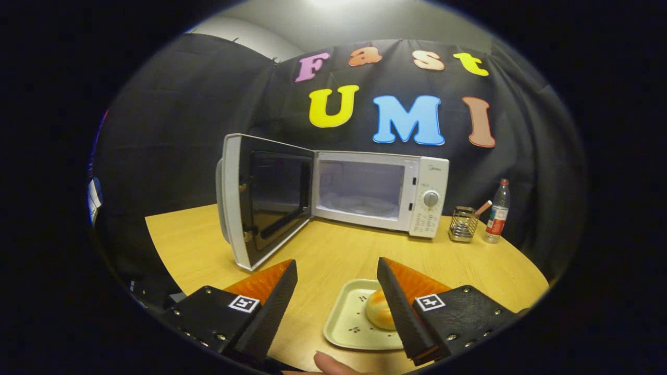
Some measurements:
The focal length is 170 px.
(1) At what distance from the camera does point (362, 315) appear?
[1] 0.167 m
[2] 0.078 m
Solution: 1
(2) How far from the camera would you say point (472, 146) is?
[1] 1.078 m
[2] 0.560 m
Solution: 2
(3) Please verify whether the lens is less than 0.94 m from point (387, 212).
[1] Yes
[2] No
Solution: 1
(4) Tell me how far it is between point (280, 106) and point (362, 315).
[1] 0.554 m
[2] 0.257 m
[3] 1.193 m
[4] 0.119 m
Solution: 3
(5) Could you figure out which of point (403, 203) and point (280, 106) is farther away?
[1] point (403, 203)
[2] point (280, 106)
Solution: 2
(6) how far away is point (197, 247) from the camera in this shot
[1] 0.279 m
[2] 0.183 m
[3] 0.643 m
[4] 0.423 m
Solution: 1
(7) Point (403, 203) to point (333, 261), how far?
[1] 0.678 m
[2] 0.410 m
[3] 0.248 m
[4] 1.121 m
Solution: 3
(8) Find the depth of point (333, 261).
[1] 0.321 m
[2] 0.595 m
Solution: 1
